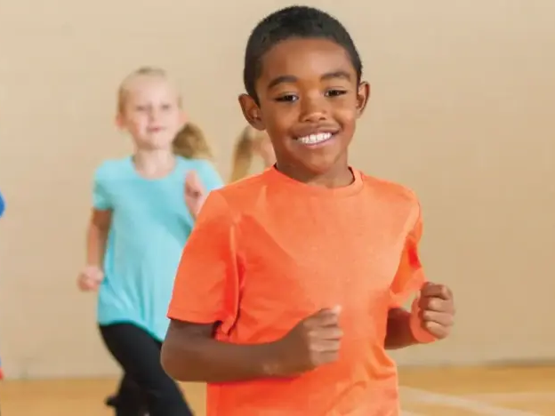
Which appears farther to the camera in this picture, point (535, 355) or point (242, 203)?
point (535, 355)

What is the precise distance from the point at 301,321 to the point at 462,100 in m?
5.08

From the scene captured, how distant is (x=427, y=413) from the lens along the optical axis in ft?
16.7

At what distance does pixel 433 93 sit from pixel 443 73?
13cm

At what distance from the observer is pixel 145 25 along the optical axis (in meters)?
6.24

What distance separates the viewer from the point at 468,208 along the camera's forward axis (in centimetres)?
658

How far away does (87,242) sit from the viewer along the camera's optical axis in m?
4.05

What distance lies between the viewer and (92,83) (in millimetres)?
6162

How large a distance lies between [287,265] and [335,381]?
200mm

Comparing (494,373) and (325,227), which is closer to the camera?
(325,227)

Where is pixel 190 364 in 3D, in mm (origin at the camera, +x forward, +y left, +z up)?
(1755, 136, -246)

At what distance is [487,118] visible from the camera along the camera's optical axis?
6.57 meters

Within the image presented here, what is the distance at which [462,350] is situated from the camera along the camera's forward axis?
664cm

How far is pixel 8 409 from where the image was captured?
5.23 m

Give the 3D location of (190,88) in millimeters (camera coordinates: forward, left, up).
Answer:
(6295, 487, 672)

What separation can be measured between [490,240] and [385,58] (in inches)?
48.6

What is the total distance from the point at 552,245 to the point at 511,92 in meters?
0.94

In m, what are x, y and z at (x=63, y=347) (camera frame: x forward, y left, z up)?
(6.21, 1.19, -0.77)

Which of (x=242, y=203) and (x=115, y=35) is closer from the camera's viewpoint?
(x=242, y=203)

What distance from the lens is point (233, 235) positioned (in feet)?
5.81

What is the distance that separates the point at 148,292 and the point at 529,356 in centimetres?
360
